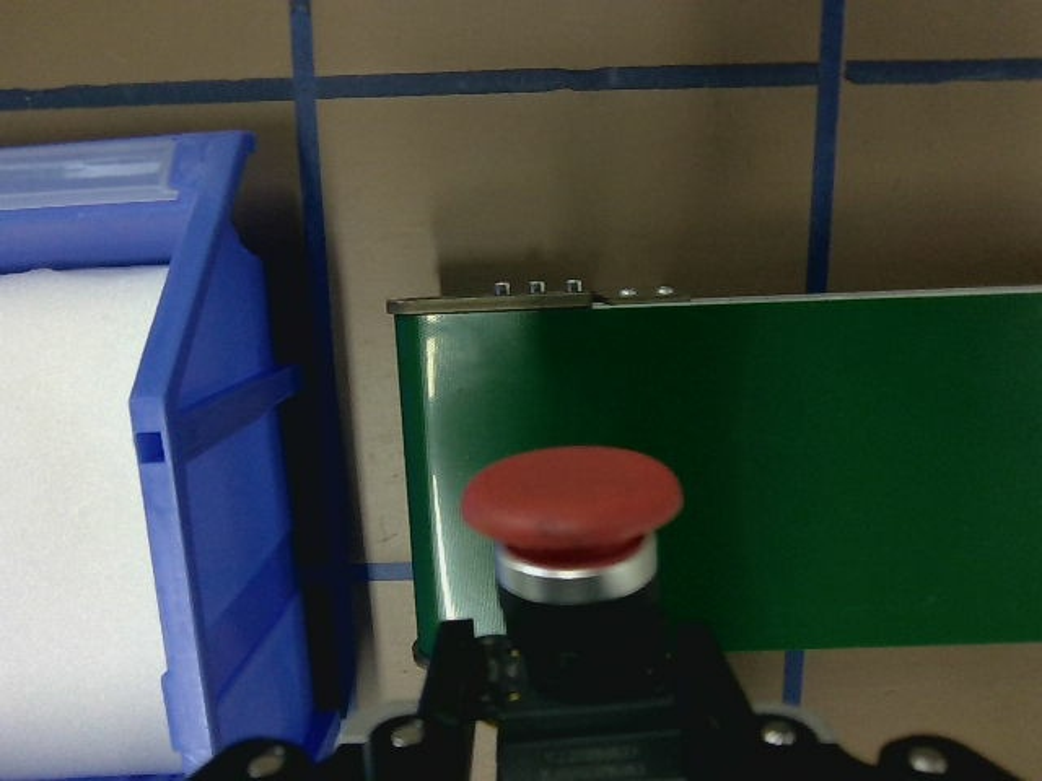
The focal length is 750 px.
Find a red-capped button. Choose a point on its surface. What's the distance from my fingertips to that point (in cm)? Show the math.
Where the fingertips would meet: at (583, 664), depth ≈ 16.0 cm
Red-capped button: at (562, 505), depth ≈ 14.5 cm
Ahead = object depth - fingertip depth = 14.5 - 16.0 = -1.5 cm
Right of the fingertips ≈ -0.5 cm
Down from the fingertips ≈ -3.6 cm
Total distance = √(ahead² + right² + down²) = √((-1.5)² + (-0.5)² + (-3.6)²) = 3.9 cm
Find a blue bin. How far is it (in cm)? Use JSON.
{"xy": [153, 204], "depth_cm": 29.3}
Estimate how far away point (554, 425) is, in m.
0.307
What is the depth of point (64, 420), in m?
0.347
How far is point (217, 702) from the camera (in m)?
0.267
